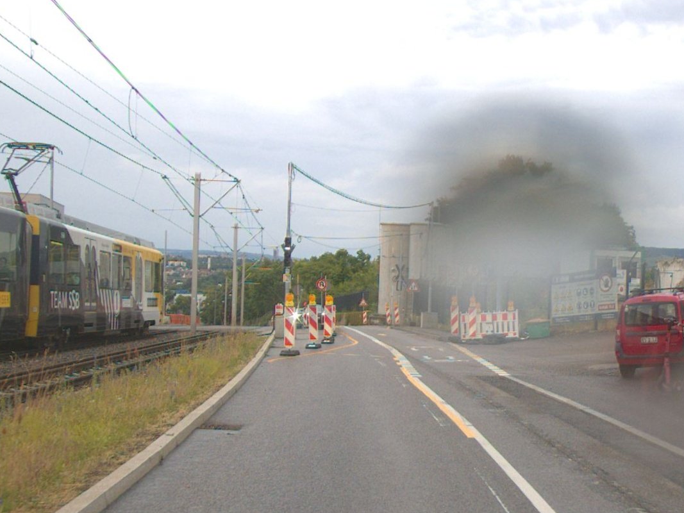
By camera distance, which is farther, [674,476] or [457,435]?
[457,435]

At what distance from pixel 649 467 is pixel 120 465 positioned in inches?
197

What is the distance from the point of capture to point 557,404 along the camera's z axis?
51.9ft

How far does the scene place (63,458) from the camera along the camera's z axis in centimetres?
885

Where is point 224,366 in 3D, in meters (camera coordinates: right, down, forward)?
(-2.41, 2.15, 21.37)

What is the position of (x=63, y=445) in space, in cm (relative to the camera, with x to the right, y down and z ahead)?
(-239, 156, 906)

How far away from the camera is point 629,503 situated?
8104 millimetres

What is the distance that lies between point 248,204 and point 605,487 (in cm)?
5152

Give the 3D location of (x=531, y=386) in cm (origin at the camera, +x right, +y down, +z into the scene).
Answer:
(346, 228, 1870)

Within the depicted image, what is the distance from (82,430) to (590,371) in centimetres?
1536

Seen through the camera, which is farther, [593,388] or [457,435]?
[593,388]

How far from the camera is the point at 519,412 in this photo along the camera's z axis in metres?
15.0

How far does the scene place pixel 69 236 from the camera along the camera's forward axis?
29.9 meters

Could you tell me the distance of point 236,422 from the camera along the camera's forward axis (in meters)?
13.4

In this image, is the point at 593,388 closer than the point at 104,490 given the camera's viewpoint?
No

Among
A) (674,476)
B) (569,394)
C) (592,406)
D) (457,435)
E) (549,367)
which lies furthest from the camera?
(549,367)

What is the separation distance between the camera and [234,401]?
53.7 feet

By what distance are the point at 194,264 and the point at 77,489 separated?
4384 centimetres

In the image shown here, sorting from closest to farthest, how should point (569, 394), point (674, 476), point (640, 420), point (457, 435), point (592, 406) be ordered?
point (674, 476), point (457, 435), point (640, 420), point (592, 406), point (569, 394)

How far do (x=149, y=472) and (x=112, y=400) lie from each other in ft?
17.6

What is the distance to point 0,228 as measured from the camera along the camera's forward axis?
79.8ft

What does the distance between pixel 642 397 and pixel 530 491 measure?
922cm

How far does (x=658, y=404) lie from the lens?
1593 cm
